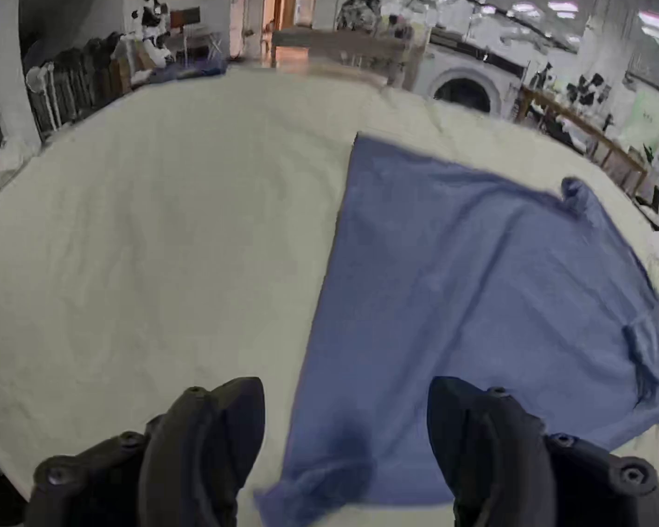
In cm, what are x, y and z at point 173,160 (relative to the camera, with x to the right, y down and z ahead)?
(-22.9, -14.8, 32.4)

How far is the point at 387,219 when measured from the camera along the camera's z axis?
11.32 inches

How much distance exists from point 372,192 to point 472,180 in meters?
0.190

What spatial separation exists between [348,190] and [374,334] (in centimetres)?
17.8

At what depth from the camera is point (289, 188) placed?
0.302 meters

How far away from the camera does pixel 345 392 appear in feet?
0.582

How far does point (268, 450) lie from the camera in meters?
0.147

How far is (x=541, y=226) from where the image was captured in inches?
13.01

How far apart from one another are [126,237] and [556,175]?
88.2 centimetres

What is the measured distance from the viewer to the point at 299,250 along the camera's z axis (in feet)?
0.809

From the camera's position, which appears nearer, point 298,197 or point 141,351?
point 141,351

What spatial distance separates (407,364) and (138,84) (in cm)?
395.0

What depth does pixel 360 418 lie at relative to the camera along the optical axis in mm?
167

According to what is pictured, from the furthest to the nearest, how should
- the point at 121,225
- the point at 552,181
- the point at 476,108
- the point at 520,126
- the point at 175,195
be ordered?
the point at 476,108
the point at 520,126
the point at 552,181
the point at 175,195
the point at 121,225

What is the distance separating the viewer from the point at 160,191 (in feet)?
0.918

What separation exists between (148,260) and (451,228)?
0.334 m

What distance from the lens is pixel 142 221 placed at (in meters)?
0.247

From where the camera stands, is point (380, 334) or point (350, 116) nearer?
point (380, 334)

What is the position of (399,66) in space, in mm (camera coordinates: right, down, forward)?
(414, -1207, 1287)

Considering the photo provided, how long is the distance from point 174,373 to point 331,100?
62.6cm

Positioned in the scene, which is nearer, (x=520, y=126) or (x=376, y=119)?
(x=376, y=119)

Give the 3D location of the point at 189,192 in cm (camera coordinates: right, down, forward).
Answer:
(-16.8, -8.5, 28.2)

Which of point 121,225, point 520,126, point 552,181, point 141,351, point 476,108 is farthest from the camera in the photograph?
point 476,108
